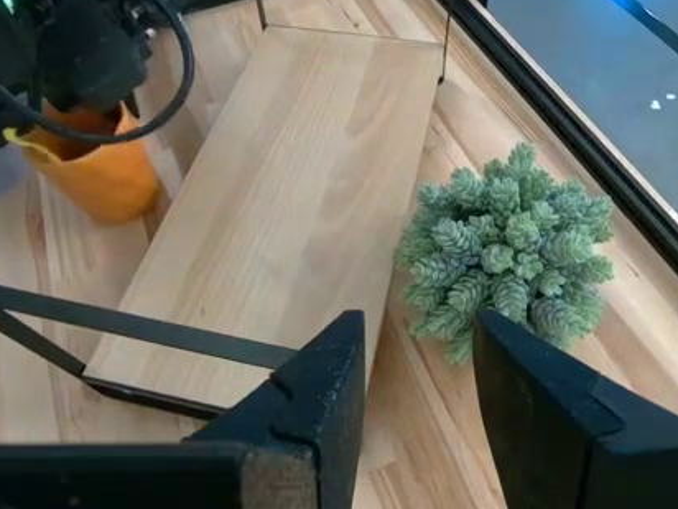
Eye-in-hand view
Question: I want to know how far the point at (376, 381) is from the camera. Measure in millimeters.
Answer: Approx. 408 mm.

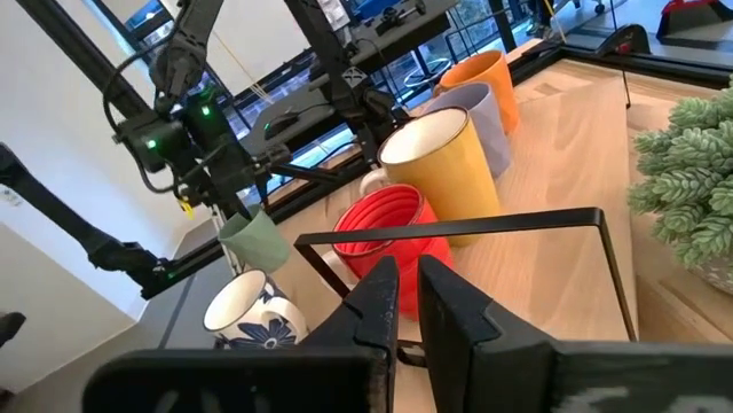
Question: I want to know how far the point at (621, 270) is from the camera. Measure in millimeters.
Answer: Approx. 278 mm.

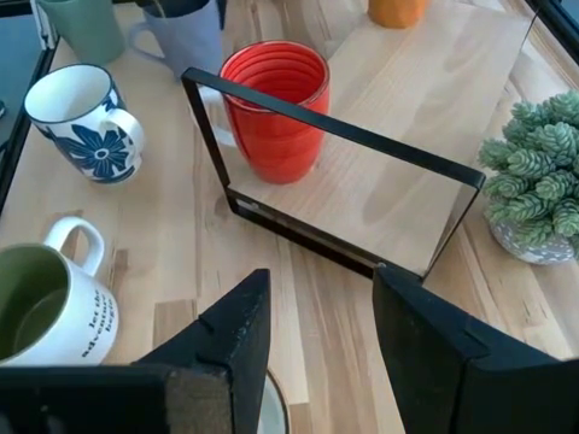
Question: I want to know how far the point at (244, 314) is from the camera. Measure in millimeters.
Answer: Approx. 75 mm.

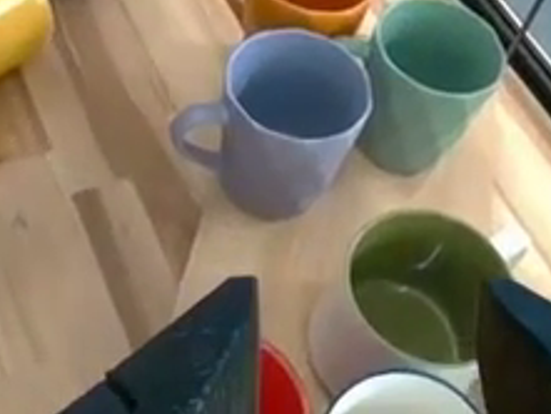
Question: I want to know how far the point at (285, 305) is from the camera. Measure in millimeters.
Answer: Approx. 504 mm.

